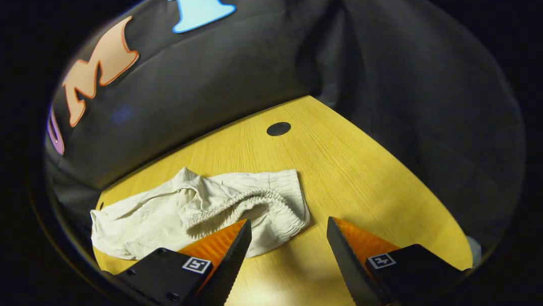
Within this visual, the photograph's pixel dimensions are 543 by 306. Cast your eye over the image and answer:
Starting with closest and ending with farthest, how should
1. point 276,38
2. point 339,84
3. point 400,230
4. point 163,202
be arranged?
point 400,230 → point 163,202 → point 276,38 → point 339,84

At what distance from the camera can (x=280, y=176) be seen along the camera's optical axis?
0.240m

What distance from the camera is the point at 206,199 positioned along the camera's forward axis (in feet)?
0.728

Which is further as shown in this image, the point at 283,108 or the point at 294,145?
the point at 283,108

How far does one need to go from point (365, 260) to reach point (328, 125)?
308 millimetres

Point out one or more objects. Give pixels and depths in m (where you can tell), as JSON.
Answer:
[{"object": "waist", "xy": [288, 186], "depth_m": 0.224}, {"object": "elastic waistband", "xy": [254, 201]}]

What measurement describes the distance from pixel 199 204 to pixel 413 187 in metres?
0.318

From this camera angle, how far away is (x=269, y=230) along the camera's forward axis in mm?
169

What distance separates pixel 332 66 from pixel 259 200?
1.456 feet

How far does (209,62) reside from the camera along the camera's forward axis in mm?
303

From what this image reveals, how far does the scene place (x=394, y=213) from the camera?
0.479 ft

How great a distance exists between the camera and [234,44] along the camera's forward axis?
0.949 feet

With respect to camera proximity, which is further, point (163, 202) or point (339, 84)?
point (339, 84)

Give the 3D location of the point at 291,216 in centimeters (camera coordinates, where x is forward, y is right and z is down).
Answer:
(16.5, 2.1, 8.0)

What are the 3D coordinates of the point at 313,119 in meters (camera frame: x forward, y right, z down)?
(0.357, 0.096, -0.090)

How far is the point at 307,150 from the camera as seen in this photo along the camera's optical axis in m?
0.285

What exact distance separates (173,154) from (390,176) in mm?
526

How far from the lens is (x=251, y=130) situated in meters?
0.395
